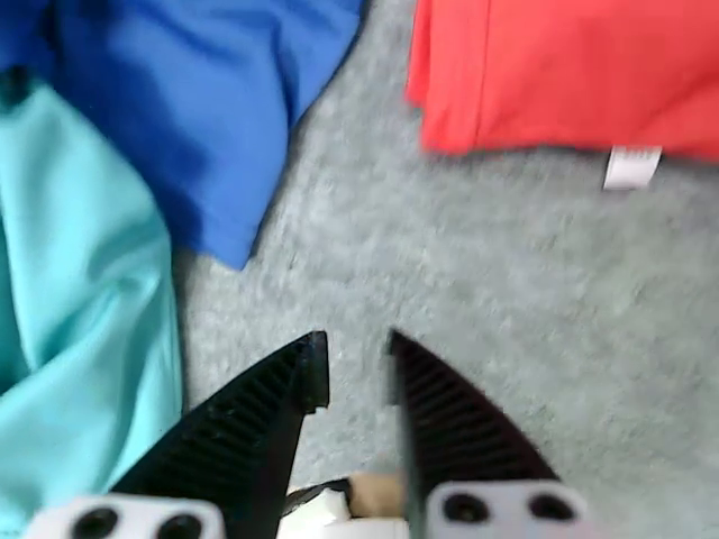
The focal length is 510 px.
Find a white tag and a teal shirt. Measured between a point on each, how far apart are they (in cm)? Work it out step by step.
White tag: pixel (631, 167), depth ~ 18.0 cm
Teal shirt: pixel (67, 338), depth ~ 16.3 cm
Gap across the image ~ 19.7 cm
Depth gap = 18.0 - 16.3 = 1.7 cm
Total distance = sqrt(gap across the image**2 + depth gap**2) = sqrt(19.7**2 + 1.7**2) = 19.8 cm
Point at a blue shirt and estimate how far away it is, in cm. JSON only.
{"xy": [203, 101], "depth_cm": 16.6}
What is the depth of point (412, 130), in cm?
17.9
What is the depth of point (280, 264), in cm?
20.0
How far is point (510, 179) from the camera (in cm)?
18.7
